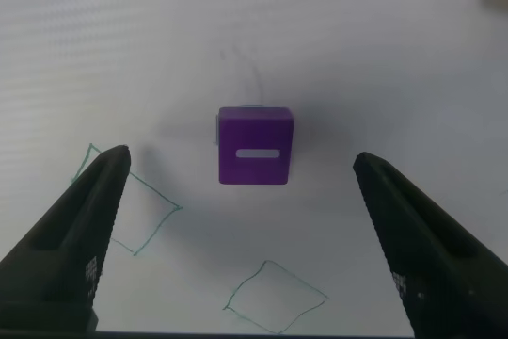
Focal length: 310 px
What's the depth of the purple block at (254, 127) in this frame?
That's 11.9 centimeters.
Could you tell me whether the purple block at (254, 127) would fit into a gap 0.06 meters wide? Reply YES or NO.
YES
